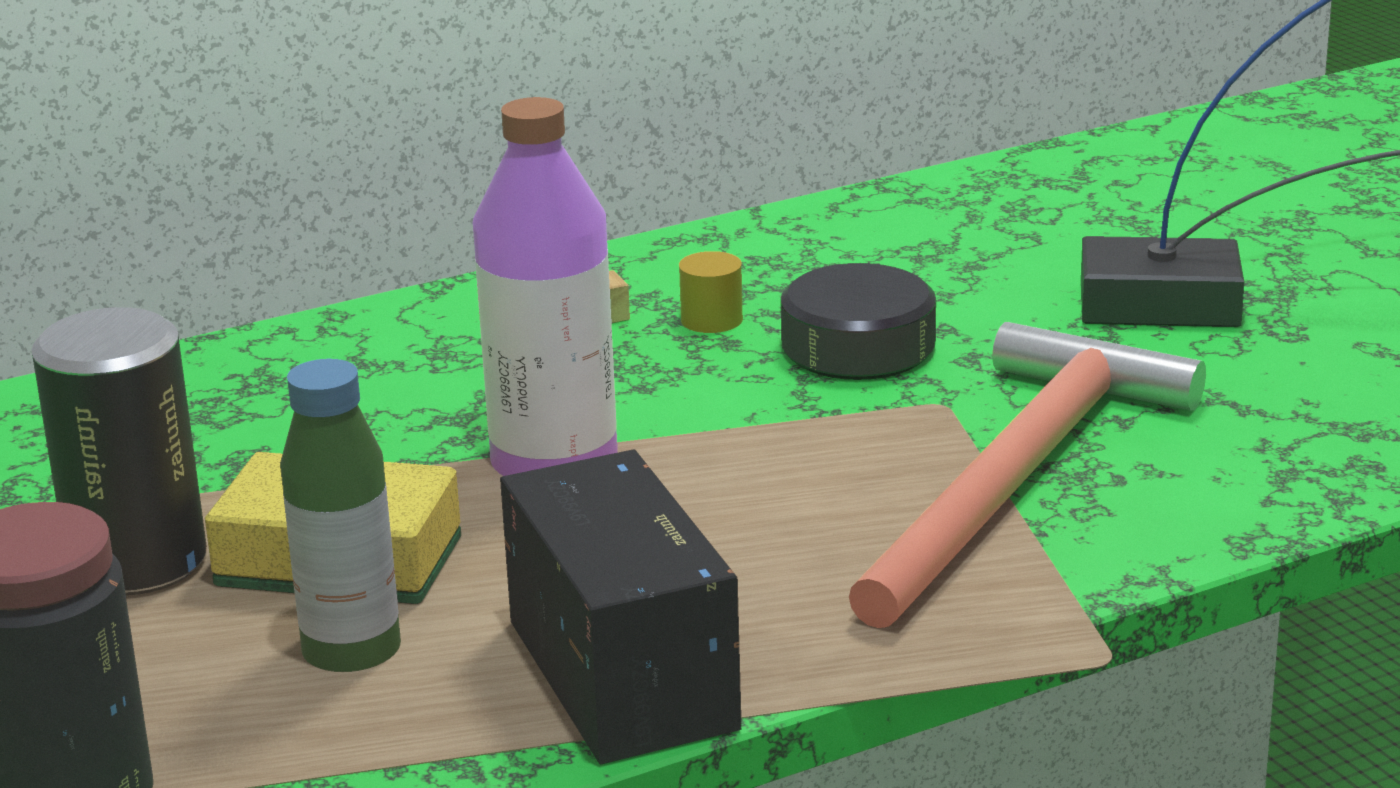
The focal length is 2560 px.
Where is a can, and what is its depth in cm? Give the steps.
Position in the image: (124, 438)
Edges: (99, 309), (145, 592)
Apparent size = √((145 − 99)² + (592 − 309)²) = 287 px
Real size ≈ 13.4 cm
Distance = focal length × real size ÷ apparent size = 2560 × 13.4 ÷ 287 = 119.5 cm
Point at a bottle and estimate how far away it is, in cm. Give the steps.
Position in the image: (543, 300)
Edges: (477, 289), (608, 280)
Apparent size = √((608 − 477)² + (289 − 280)²) = 131 px
Real size ≈ 6.4 cm
Distance = focal length × real size ÷ apparent size = 2560 × 6.4 ÷ 131 = 125.1 cm
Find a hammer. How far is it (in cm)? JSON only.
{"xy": [1020, 449], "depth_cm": 125.6}
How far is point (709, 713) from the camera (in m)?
1.08
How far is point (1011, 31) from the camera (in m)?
1.87
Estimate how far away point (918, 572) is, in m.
1.16
